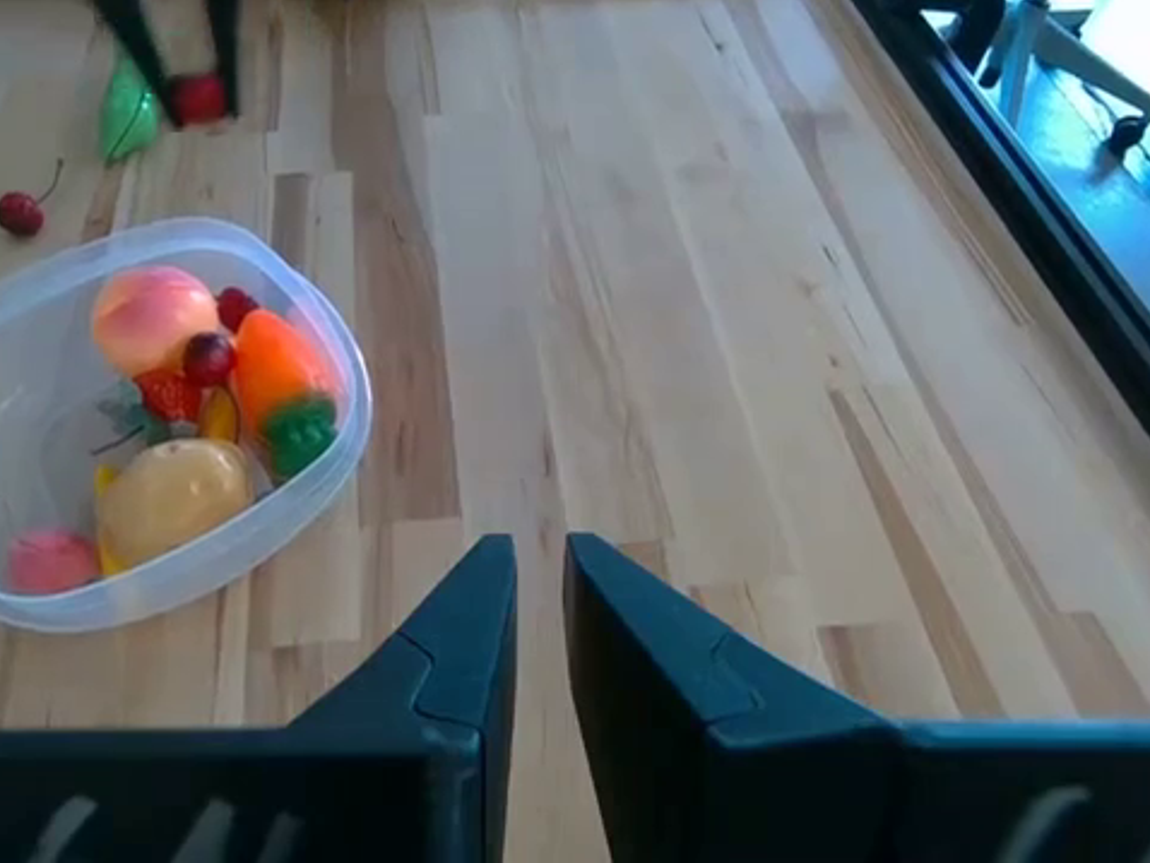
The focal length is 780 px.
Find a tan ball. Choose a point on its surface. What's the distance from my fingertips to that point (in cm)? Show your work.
Where the fingertips would meet: pixel (544, 567), depth ≈ 10.9 cm
Tan ball: pixel (179, 491), depth ≈ 28.6 cm
Ahead = object depth − fingertip depth = 28.6 − 10.9 = 17.7 cm
Right of the fingertips ≈ -11.7 cm
Down from the fingertips ≈ 0.2 cm
Total distance = √(ahead² + right² + down²) = √(17.7² + (-11.7)² + 0.2²) = 21.2 cm
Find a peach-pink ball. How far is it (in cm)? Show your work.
Pixel: (157, 308)
Edge pixels: (92, 334), (212, 300)
Span in the image = √((212 − 92)² + (334 − 300)²) = 125 px
Actual span ≈ 5.2 cm
Distance = focal length × actual span ÷ span in the image = 780 × 5.2 ÷ 125 = 32.4 cm
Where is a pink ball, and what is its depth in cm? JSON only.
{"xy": [56, 566], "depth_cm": 28.8}
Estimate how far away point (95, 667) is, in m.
0.29
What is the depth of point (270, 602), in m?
0.31
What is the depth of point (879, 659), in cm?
29.9
